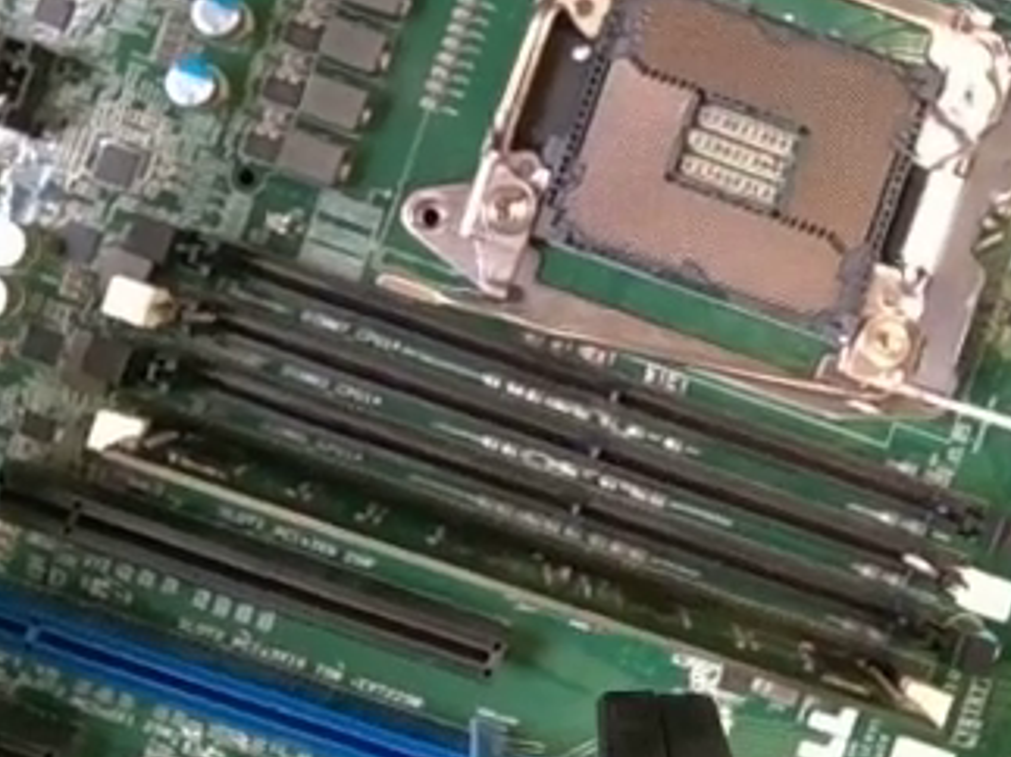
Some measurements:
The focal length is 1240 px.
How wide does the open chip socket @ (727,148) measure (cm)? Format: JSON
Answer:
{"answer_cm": 6.0}
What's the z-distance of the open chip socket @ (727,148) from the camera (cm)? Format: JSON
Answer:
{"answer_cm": 21.9}
